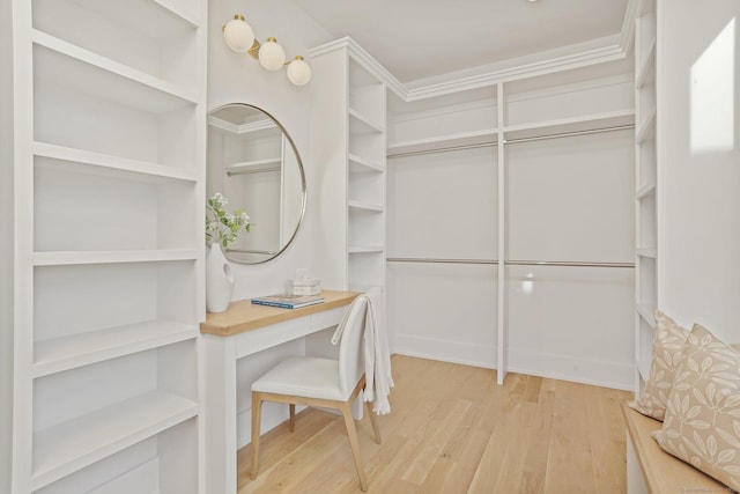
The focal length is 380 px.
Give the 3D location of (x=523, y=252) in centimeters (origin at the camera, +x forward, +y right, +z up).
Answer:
(313, 126, -5)

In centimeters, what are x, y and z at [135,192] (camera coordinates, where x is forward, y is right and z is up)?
(154, -94, 22)

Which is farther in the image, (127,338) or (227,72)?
(227,72)

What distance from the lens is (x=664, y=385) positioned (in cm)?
122

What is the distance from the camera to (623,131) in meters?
2.75

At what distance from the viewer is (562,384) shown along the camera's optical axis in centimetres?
286

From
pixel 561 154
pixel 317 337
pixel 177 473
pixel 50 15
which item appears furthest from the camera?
pixel 561 154

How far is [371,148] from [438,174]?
81cm

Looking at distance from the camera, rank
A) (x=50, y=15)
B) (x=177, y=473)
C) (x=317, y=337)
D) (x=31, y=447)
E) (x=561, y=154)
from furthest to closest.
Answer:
(x=561, y=154) → (x=317, y=337) → (x=177, y=473) → (x=50, y=15) → (x=31, y=447)

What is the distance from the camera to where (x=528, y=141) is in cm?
295

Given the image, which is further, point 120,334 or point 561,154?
point 561,154

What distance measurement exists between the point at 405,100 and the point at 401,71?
28 cm

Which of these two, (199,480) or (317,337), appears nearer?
(199,480)

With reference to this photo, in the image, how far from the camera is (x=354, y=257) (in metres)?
2.98

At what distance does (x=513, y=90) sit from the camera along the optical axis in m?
2.99

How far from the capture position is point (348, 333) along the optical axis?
166 cm

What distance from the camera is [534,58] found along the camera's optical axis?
293 centimetres

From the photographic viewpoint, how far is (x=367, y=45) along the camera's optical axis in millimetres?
2799

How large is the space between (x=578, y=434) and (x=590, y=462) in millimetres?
280

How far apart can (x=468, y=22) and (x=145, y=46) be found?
76.0 inches

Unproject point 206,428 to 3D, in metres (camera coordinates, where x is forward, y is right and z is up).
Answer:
(1.50, -0.65, -0.72)

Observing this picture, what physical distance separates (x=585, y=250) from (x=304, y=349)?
7.25 feet

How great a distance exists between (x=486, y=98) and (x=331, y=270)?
77.7 inches
